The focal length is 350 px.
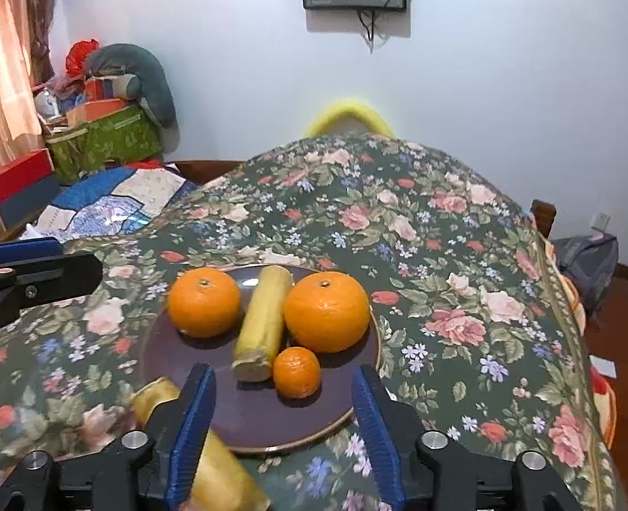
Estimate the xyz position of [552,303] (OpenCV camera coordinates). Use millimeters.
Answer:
(315, 54, 376)

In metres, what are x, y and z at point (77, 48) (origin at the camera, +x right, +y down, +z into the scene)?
(-1.290, -1.240, 1.385)

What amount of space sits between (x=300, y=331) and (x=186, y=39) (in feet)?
5.44

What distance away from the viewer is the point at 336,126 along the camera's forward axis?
141.8 centimetres

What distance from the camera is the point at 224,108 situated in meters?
1.52

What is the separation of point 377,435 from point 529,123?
1518 mm

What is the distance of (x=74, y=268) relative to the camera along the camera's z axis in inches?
4.56

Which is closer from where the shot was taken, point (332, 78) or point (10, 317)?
point (10, 317)

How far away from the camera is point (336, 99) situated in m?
1.37

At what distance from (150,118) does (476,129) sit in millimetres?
1533

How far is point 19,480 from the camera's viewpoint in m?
0.04

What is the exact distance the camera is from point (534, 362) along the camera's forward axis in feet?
0.88

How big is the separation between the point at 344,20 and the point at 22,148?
1567mm

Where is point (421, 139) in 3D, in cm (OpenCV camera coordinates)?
(45.7, -49.1, 136.7)

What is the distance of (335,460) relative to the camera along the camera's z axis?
196 millimetres

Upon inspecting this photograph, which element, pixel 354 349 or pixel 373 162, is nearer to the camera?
pixel 354 349

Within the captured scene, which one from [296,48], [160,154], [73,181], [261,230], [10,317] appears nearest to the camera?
[10,317]

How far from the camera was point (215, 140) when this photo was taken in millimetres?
1636

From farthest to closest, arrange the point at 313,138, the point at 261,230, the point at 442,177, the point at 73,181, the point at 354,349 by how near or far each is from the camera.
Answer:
the point at 73,181 → the point at 313,138 → the point at 442,177 → the point at 261,230 → the point at 354,349

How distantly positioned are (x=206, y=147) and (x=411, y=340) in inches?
64.91

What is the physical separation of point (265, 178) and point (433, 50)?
101.1 centimetres

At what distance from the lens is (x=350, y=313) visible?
0.821 feet
